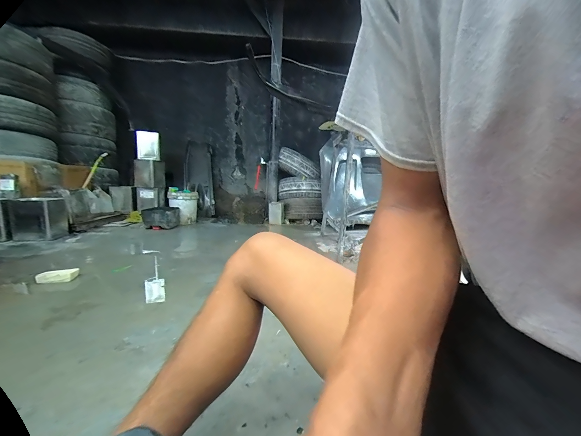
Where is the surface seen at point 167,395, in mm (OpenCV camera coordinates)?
(-176, 255, 362)

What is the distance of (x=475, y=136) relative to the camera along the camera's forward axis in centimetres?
15.8

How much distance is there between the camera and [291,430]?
49.7 centimetres

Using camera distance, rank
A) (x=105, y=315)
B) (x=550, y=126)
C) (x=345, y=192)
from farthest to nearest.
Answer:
(x=345, y=192), (x=105, y=315), (x=550, y=126)

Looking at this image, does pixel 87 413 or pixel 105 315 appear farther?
pixel 105 315

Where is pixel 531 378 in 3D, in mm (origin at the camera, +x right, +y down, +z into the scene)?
(191, 127, 200)

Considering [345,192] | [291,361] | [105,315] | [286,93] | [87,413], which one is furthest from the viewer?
[286,93]

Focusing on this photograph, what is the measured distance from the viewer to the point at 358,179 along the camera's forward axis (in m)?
2.836

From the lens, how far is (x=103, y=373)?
0.623 m

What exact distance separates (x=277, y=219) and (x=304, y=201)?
380 mm

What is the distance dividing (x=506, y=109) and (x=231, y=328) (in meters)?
0.420

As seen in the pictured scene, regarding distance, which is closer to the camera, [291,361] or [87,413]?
[87,413]

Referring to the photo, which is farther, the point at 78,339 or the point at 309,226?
the point at 309,226

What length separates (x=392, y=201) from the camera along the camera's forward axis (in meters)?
0.263

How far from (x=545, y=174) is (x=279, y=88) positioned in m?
2.459

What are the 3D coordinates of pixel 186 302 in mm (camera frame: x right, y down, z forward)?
(-414, 335, 1001)

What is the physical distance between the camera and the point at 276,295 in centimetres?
40.6

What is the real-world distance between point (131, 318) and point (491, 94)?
1077mm

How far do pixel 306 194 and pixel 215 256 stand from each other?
152.4cm

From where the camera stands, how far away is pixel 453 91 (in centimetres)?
15.7

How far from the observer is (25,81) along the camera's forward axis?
6.309ft

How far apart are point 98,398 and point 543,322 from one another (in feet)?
2.571

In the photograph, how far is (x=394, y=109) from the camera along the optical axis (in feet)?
0.721
